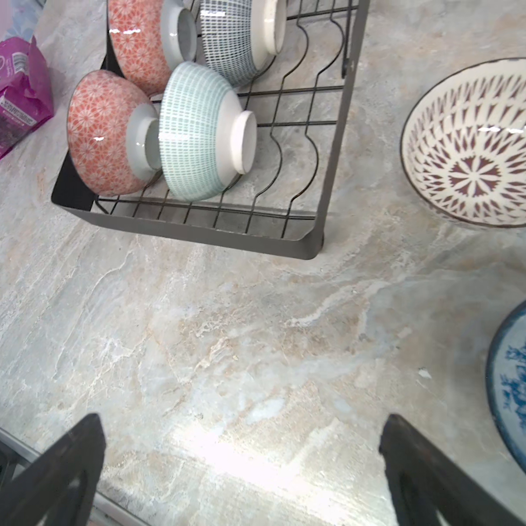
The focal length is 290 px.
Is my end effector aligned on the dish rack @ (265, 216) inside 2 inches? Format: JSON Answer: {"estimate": true}
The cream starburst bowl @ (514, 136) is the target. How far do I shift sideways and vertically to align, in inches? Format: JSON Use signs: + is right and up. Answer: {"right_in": 7.9, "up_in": 2.7}
